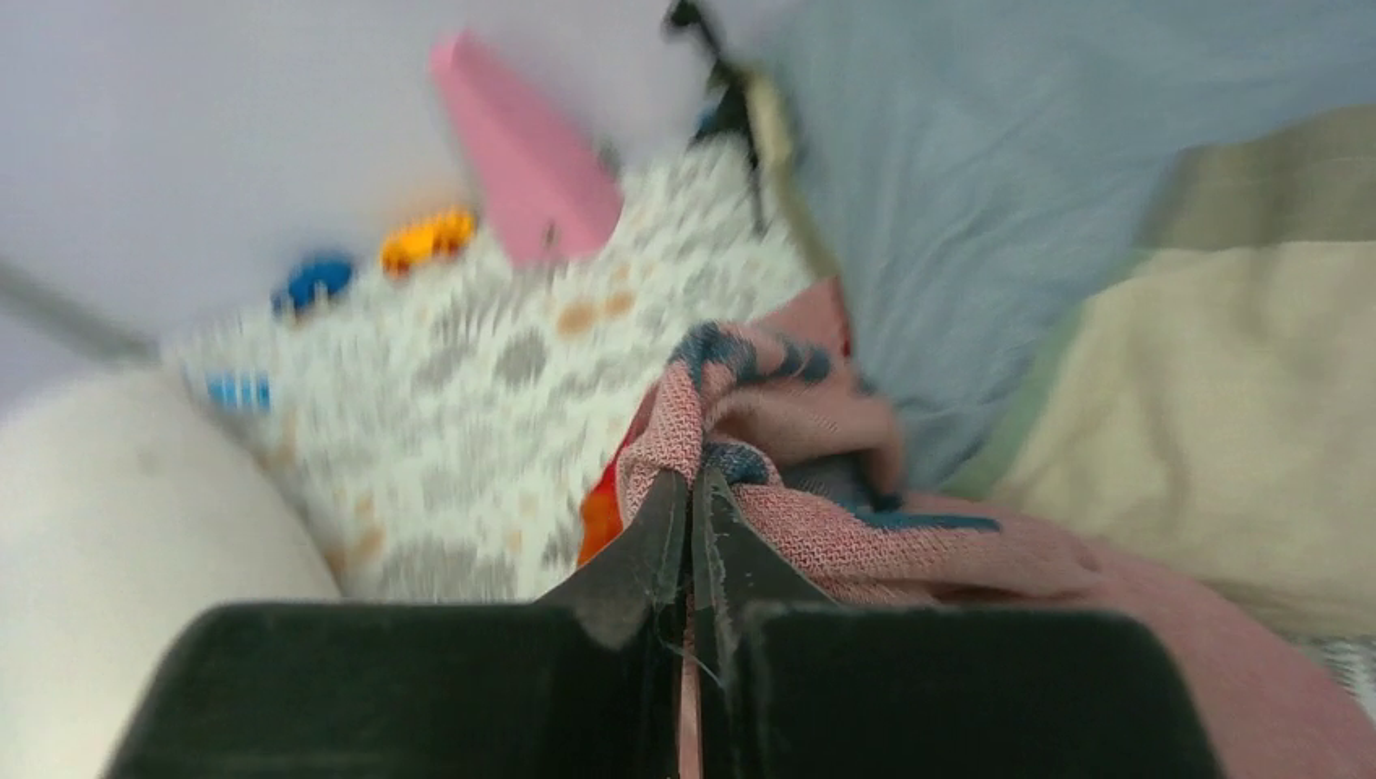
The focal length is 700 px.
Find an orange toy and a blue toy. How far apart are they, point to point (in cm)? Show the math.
Orange toy: pixel (437, 236), depth: about 72.8 cm
Blue toy: pixel (322, 275), depth: about 76.5 cm
Difference in the image plane: about 14.5 cm
Depth difference = 76.5 - 72.8 = 3.7 cm
Distance = sqrt(difference in the image plane^2 + depth difference^2) = sqrt(14.5^2 + 3.7^2) = 15.0 cm
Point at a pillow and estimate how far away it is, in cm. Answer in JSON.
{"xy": [1000, 114], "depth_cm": 41.6}
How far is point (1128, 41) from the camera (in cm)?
41.4
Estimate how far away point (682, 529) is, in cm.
10.7
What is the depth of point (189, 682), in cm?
3.2
